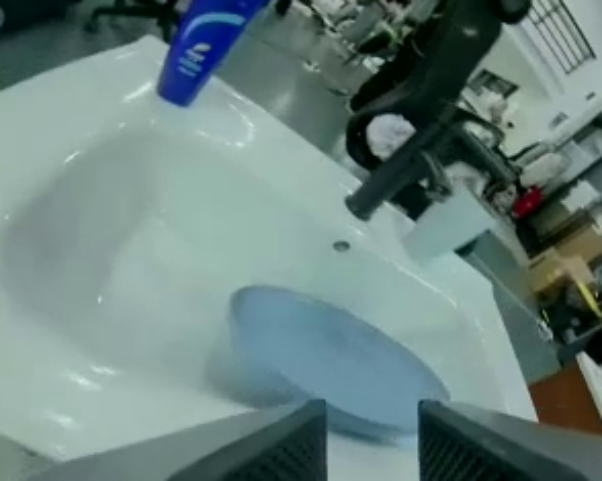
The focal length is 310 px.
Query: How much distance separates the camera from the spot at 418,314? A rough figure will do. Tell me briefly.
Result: I'd estimate 0.4 m.
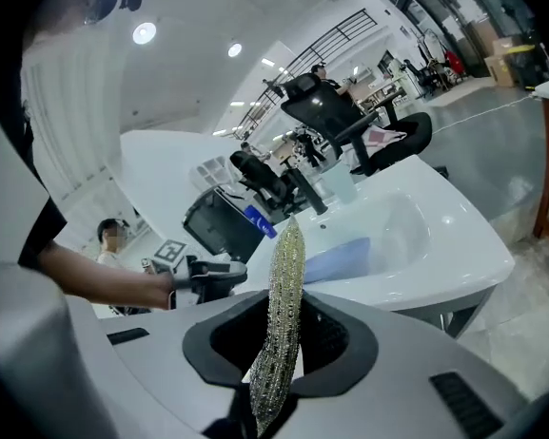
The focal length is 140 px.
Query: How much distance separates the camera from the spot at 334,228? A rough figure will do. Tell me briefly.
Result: I'd estimate 0.4 m.
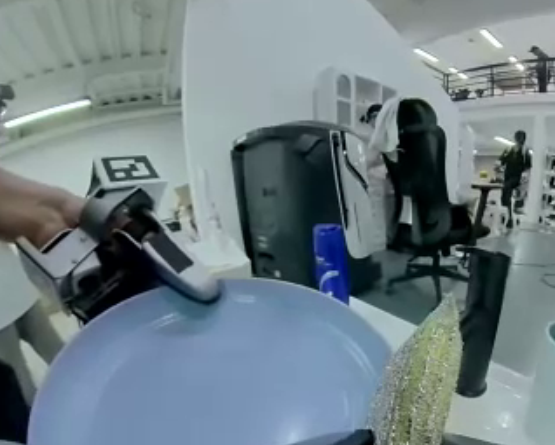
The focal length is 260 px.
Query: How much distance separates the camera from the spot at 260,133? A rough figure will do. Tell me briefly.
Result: I'd estimate 1.4 m.
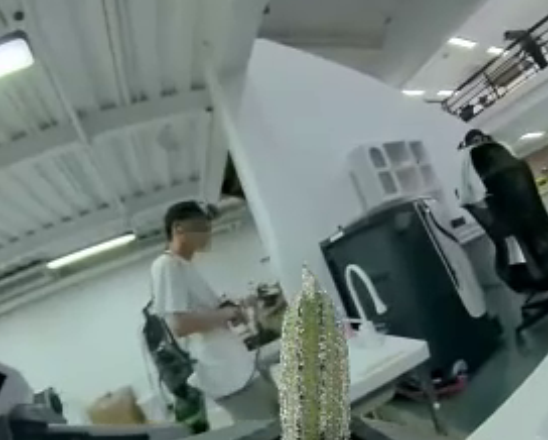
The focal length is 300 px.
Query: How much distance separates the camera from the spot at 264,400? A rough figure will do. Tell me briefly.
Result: I'd estimate 1.2 m.
